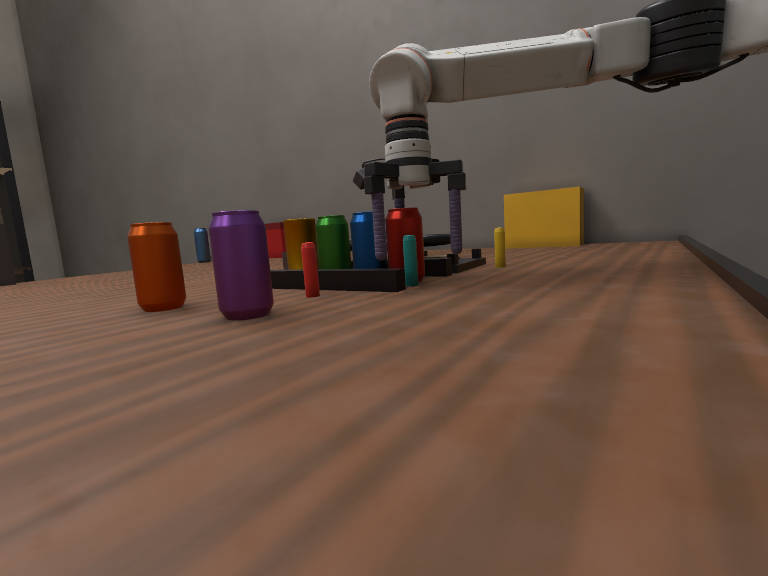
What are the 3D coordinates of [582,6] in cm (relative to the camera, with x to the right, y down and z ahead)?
(60.6, -85.9, 122.4)

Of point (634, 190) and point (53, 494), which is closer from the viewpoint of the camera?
point (53, 494)

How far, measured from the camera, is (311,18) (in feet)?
5.80

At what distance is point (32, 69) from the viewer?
3.38 m

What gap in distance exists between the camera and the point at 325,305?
19.56 inches

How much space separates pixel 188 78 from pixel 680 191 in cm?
245.4

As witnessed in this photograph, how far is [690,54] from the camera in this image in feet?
1.75

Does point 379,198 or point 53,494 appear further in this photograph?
point 379,198

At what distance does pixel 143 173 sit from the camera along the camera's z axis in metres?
2.70

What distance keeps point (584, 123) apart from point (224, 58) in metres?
1.83

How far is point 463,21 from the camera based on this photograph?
1.42m

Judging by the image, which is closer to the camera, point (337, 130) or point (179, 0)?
point (337, 130)

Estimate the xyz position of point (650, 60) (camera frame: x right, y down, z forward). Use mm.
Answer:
(373, -318, 561)

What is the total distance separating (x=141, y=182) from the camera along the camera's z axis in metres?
2.73

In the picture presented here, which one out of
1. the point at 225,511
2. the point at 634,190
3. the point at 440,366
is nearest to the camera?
the point at 225,511

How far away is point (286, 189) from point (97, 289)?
3.975 ft

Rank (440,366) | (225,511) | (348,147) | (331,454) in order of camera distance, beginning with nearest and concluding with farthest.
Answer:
(225,511) < (331,454) < (440,366) < (348,147)

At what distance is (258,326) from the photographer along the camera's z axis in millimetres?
402

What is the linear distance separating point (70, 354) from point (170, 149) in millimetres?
2564

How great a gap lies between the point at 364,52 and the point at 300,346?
1.68 m

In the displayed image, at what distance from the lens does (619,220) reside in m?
1.26

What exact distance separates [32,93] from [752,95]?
15.784 ft

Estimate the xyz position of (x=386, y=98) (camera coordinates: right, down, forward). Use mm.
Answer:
(4, -268, 566)
